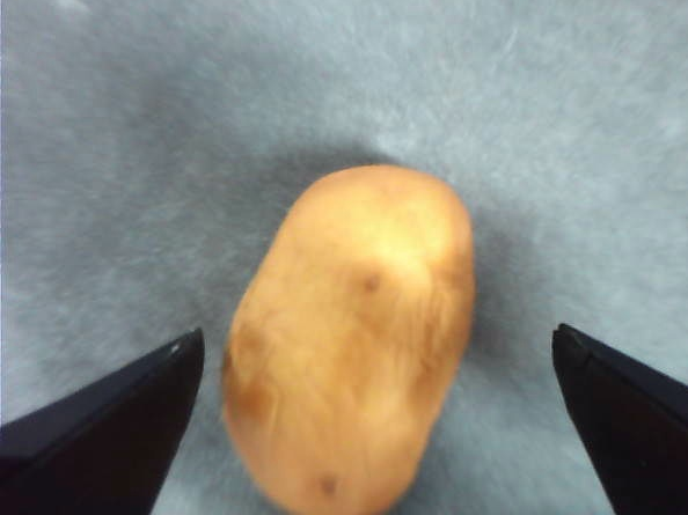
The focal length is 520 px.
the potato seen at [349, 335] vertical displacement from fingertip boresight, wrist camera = 0.9cm up.
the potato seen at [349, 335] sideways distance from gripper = 0.7cm left.
